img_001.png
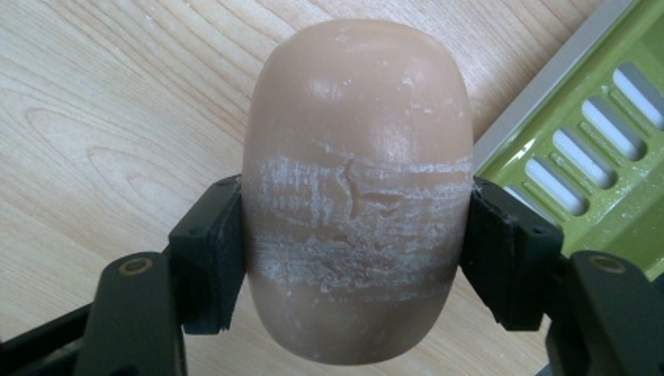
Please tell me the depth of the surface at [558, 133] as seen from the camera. 0.156 m
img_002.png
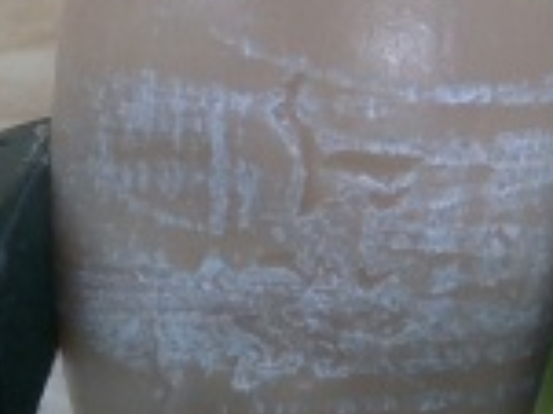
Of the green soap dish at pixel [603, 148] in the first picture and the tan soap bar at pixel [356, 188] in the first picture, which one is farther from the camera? The green soap dish
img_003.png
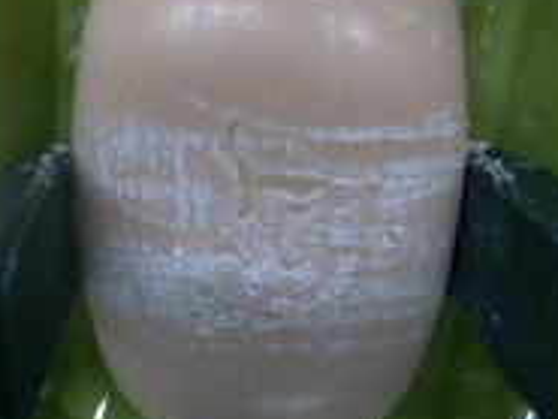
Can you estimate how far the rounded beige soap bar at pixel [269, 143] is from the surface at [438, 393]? 0.063 m
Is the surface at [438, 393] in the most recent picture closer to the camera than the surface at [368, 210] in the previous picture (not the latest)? Nope
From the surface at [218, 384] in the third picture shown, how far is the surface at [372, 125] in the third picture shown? 0.039 m
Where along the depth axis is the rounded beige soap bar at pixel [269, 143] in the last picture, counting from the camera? 0.074 m
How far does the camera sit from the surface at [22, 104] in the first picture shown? 0.152 m
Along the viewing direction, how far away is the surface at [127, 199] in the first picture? 0.166 m
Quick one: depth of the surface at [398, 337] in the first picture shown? 0.078 m
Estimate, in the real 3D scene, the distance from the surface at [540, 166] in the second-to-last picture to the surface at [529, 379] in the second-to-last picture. 0.023 m
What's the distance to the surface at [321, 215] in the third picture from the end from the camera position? 0.067 m
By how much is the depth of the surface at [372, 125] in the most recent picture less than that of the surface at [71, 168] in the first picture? 0.087 m
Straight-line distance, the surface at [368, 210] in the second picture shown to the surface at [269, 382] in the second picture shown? 0.019 m
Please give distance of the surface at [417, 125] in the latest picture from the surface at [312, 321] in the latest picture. 0.027 m
